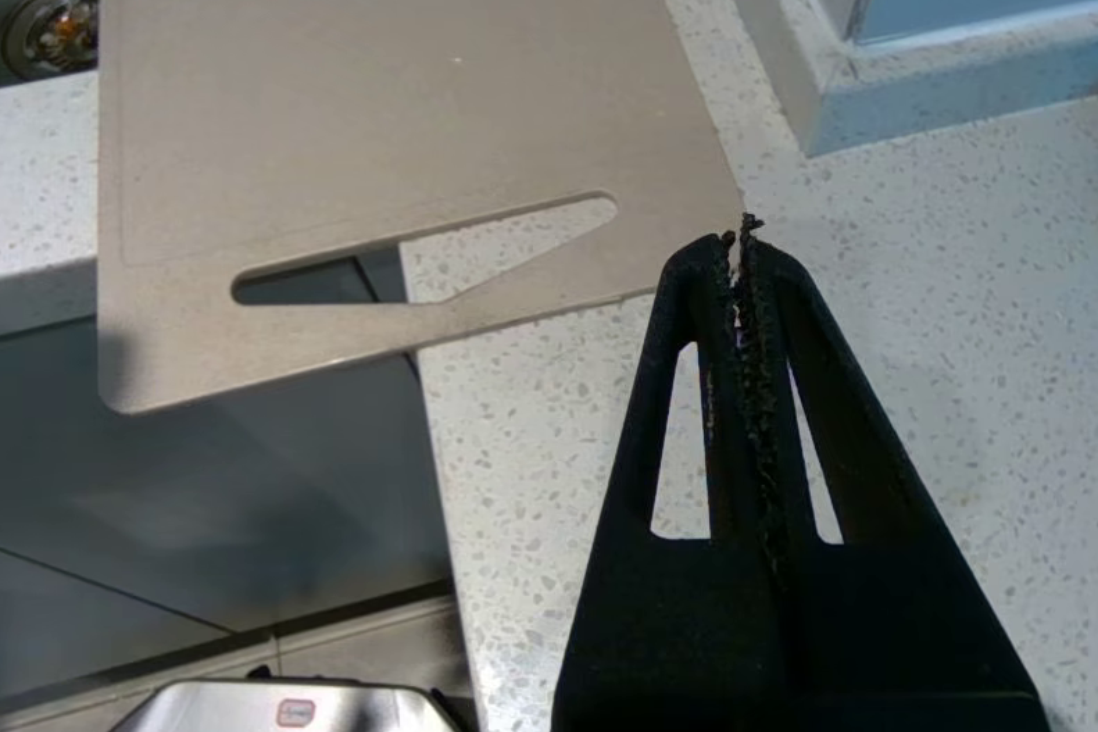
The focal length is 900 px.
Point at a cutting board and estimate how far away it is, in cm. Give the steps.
Location: (367, 45)
Opposite edges: (99, 105), (705, 105)
Span in pixels = 705 - 99 = 606 px
Real span ≈ 26.3 cm
Distance from the camera = focal length × real span / span in pixels = 900 × 26.3 / 606 = 39.1 cm
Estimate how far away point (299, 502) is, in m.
0.700
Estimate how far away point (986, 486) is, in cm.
31.2
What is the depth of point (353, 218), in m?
0.361
